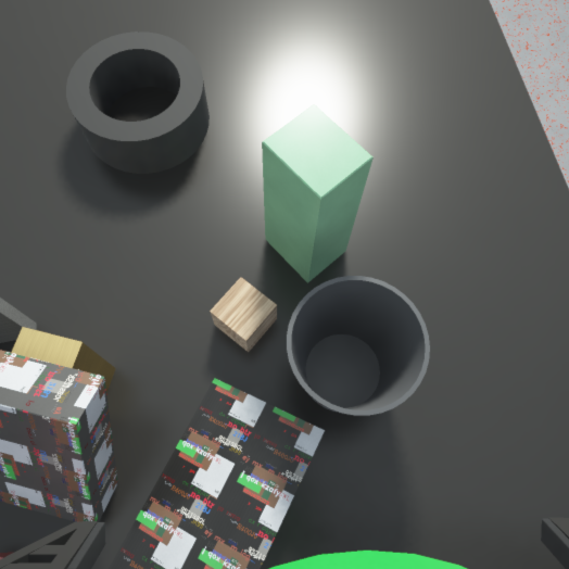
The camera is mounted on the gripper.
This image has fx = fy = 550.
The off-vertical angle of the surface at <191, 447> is 76 deg.
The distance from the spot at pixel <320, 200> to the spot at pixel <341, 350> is 14.8 cm.
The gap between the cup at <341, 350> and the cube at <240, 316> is 2.9 cm.
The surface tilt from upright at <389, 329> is 9 deg.
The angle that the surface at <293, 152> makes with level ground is 0 deg.
